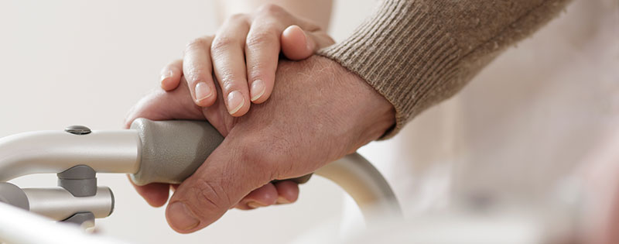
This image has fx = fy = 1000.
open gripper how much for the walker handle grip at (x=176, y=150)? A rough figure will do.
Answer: 42 mm
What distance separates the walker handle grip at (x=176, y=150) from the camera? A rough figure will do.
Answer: 673 mm
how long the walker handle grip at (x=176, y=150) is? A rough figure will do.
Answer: 115 mm
